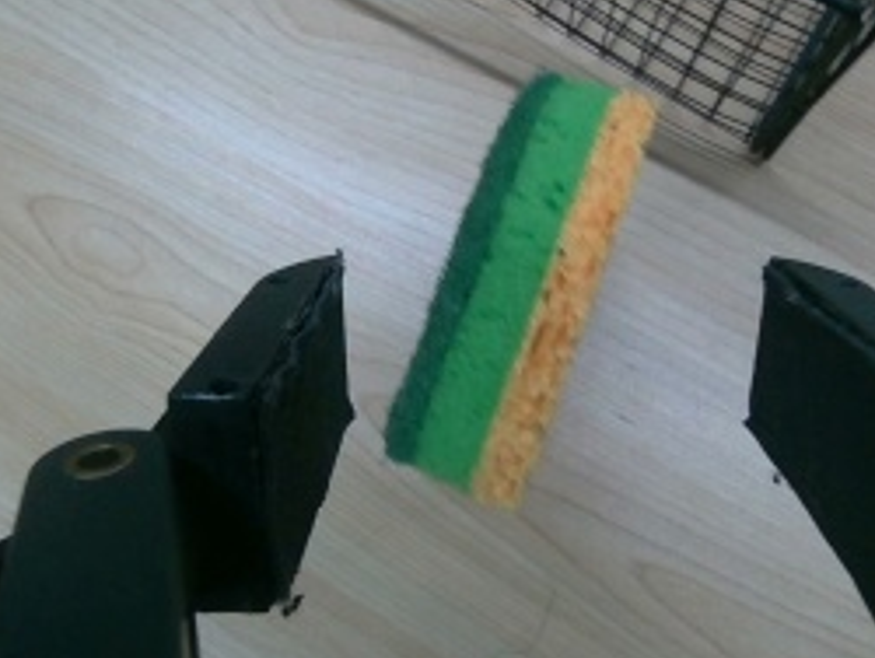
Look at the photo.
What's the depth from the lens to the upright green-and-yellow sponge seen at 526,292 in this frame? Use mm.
125 millimetres
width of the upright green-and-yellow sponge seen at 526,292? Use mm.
25 millimetres
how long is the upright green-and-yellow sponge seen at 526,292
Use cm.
7.6 centimetres
